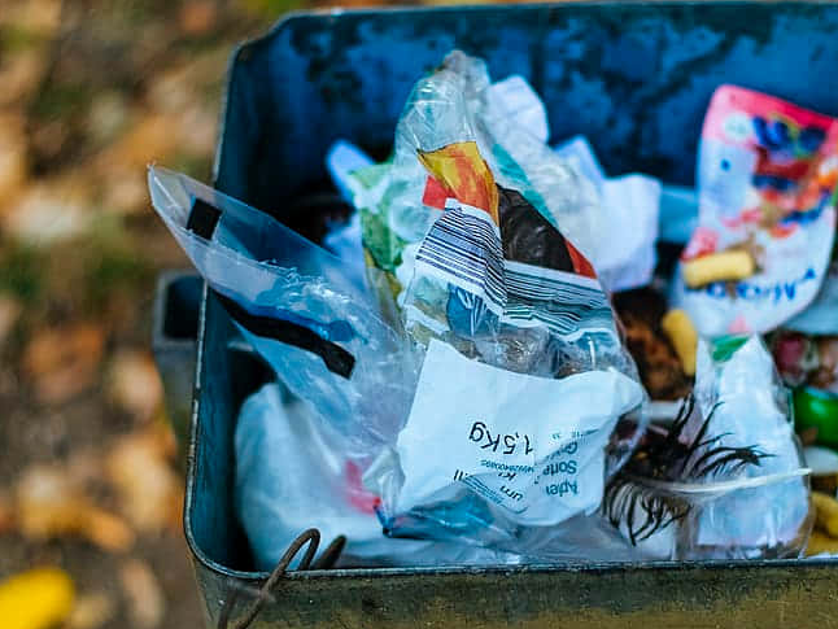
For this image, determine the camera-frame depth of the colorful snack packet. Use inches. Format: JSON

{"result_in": 41.9}

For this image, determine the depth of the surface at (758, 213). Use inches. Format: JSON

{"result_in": 42.0}

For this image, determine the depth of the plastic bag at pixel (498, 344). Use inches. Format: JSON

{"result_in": 36.6}

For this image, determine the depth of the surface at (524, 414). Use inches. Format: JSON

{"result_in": 35.9}

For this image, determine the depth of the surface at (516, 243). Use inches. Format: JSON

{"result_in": 37.5}

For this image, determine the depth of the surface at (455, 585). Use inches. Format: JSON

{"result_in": 34.9}

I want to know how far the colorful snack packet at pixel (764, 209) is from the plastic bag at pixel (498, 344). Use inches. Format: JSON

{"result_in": 7.7}

